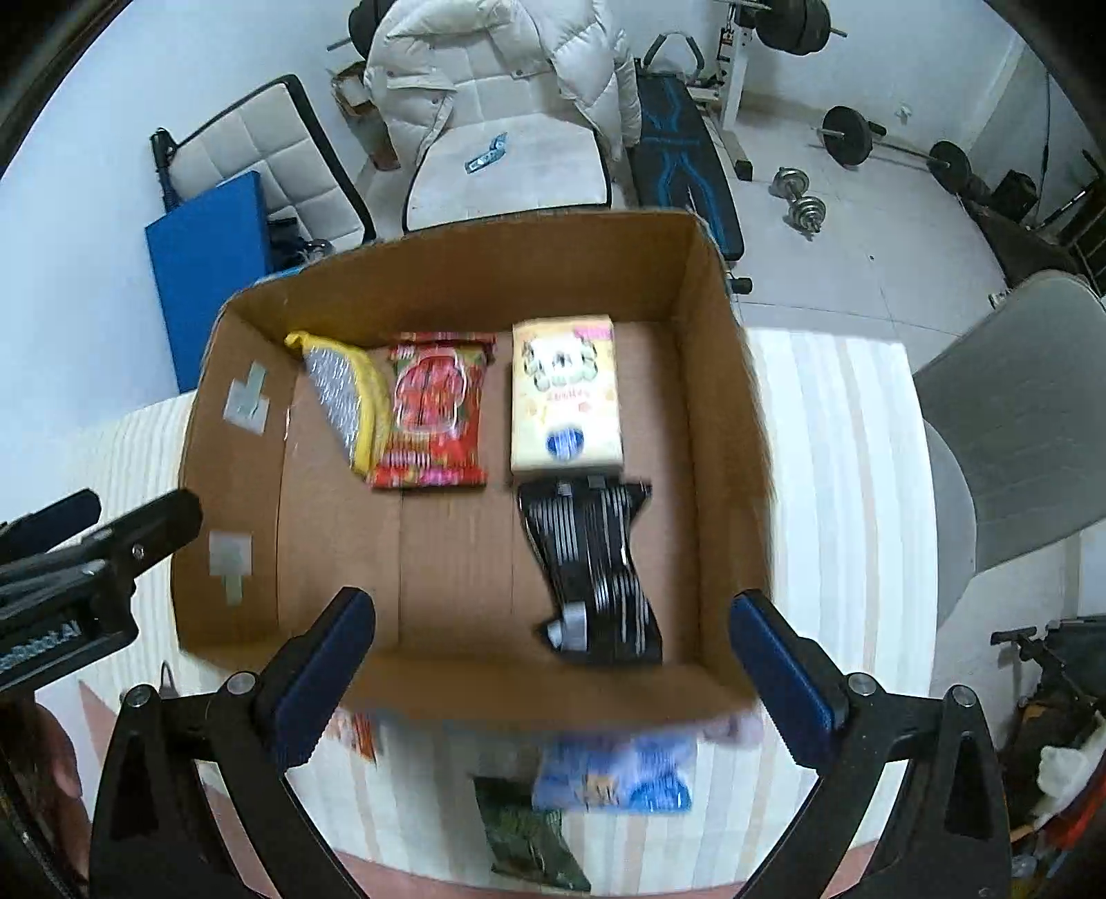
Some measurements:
**Question:** If the open cardboard box at x=719, y=388 were pushed to the left in the image, would it end up nearer the photo's centre?
**Answer:** yes

**Question:** Asked to hand over the right-hand one of the two as seen in the picture, which would you give, the blue packet at x=616, y=775 or the red-orange packet at x=357, y=737?
**Answer:** the blue packet

**Question:** To bring the cream tissue pack into the middle of the view after focusing on the red-orange packet at x=357, y=737, should I tell the operator to pan right or left?
**Answer:** right

